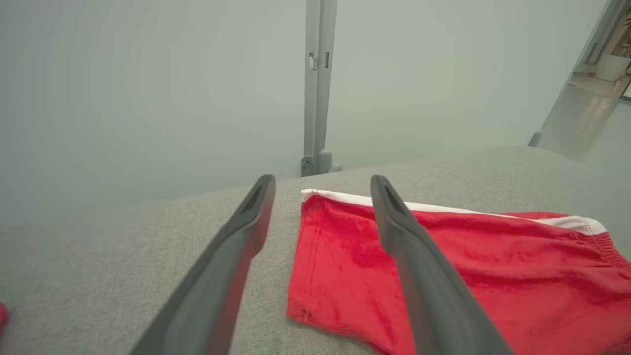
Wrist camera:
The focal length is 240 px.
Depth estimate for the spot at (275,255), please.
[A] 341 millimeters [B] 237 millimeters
[B]
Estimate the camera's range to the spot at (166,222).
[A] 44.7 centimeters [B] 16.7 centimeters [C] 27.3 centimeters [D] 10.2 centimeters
[C]
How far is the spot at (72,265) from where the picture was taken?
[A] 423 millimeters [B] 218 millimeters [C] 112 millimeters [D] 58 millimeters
[B]
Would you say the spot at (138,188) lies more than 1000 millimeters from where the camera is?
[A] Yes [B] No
[B]
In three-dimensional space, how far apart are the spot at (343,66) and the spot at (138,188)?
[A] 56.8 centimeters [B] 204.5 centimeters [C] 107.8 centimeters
[A]
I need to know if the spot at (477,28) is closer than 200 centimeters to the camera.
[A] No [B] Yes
[B]
